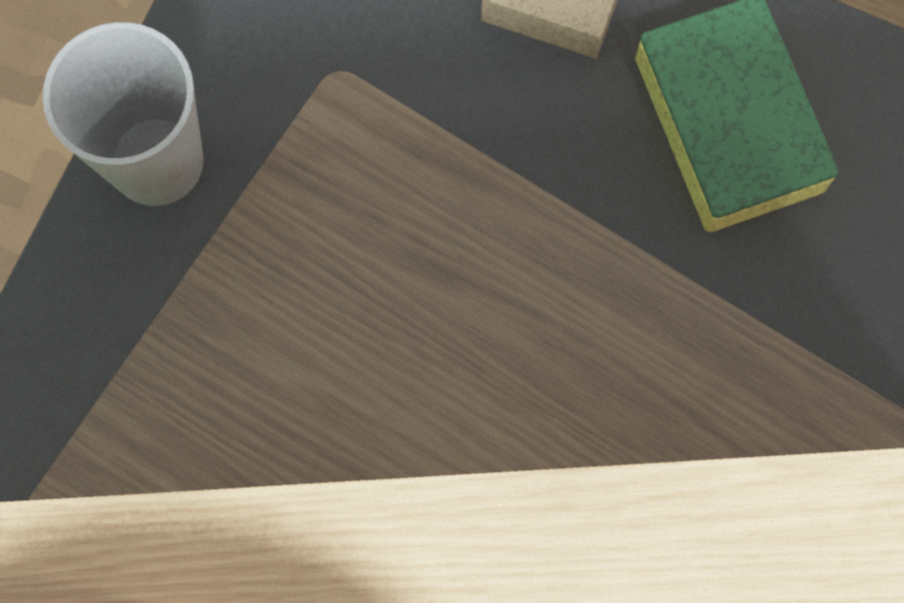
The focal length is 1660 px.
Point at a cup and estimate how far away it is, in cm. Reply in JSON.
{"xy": [127, 110], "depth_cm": 86.9}
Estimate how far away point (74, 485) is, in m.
0.845
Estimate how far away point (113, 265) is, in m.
0.873
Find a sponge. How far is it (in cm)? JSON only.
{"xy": [734, 113], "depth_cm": 85.6}
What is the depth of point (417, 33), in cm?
90.2
